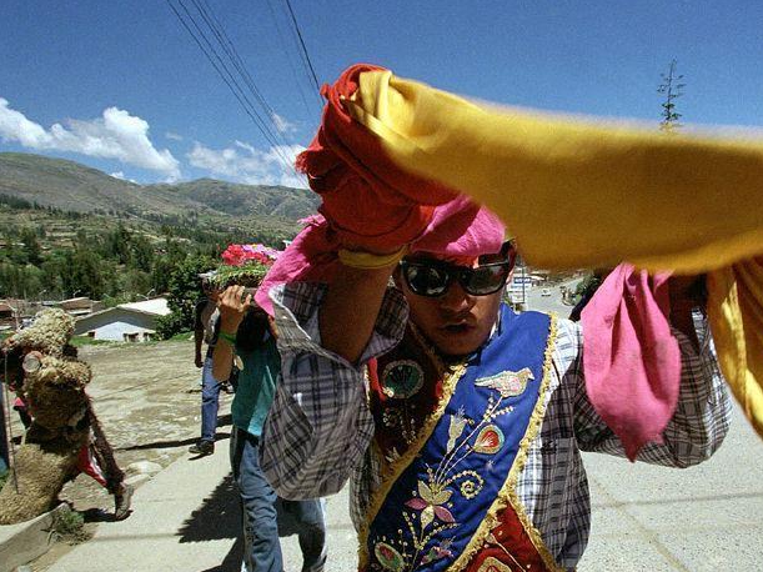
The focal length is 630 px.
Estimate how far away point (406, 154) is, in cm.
52.6
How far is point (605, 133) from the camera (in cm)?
46.1
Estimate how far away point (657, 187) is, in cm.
46.9
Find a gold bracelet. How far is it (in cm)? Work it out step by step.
Location: (370, 259)
Endpoints: (339, 260), (402, 257)
Span in the image = √((402 − 339)² + (260 − 257)²) = 63 px
Actual span ≈ 6.4 cm
Distance = focal length × actual span ÷ span in the image = 630 × 6.4 ÷ 63 = 64.0 cm
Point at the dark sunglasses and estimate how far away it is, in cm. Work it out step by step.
Location: (450, 272)
Endpoints: (401, 274), (507, 277)
Span in the image = √((507 − 401)² + (277 − 274)²) = 106 px
Actual span ≈ 14.1 cm
Distance = focal length × actual span ÷ span in the image = 630 × 14.1 ÷ 106 = 83.8 cm
